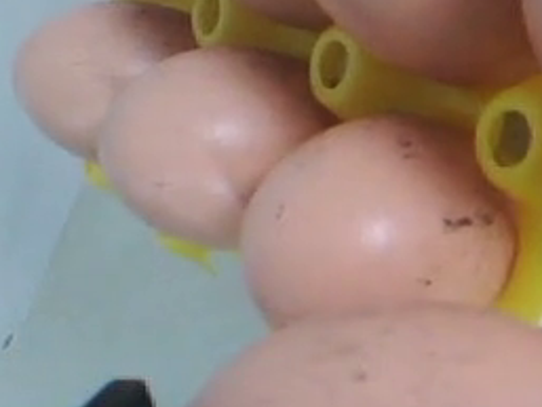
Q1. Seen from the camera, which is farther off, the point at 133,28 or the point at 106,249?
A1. the point at 106,249

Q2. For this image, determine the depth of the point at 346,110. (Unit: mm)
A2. 201 mm

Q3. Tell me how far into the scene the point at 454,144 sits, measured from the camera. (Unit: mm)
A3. 180 mm

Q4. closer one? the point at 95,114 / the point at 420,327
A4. the point at 420,327

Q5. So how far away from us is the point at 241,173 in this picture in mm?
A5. 205 mm

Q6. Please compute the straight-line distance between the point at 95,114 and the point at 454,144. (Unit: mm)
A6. 101 mm

